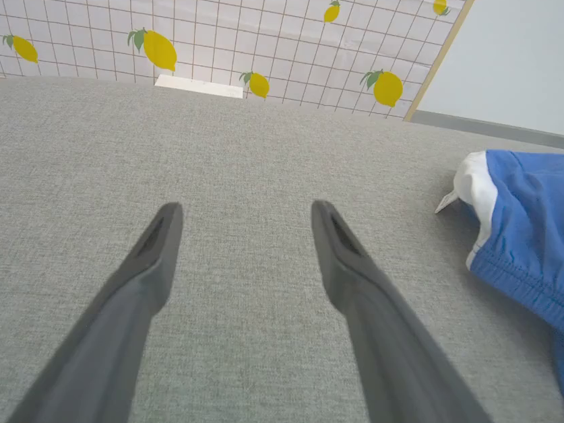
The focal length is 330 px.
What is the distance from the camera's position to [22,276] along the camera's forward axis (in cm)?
15.8

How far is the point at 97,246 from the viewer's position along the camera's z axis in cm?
18.1

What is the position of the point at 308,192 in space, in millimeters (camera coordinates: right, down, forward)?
(20, -15, 254)

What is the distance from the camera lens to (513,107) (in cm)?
116.9

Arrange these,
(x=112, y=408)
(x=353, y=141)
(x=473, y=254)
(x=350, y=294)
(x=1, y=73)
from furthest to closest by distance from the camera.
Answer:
(x=1, y=73)
(x=353, y=141)
(x=473, y=254)
(x=350, y=294)
(x=112, y=408)

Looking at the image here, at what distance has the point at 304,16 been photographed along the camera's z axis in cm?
73.2

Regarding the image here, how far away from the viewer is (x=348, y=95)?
0.887 metres

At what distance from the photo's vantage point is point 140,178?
22.5 centimetres

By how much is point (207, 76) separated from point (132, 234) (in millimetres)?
722

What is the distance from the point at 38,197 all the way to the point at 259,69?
71.7cm

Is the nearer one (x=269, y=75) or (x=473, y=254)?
(x=473, y=254)

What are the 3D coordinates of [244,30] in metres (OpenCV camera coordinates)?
(-0.086, -0.425, 0.737)

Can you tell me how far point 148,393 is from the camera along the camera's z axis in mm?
140

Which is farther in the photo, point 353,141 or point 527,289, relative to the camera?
point 353,141

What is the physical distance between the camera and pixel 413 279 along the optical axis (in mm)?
218

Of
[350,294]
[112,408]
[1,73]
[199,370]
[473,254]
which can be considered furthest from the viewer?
[1,73]

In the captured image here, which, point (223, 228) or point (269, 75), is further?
point (269, 75)

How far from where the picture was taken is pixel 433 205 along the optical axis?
0.909ft

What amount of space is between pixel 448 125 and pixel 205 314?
124.3cm

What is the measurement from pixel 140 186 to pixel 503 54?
1197 millimetres

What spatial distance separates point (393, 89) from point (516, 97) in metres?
0.540

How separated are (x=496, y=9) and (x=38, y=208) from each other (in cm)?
118.5

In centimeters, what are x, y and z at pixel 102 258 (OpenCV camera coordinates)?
(-10.1, 2.7, 17.7)
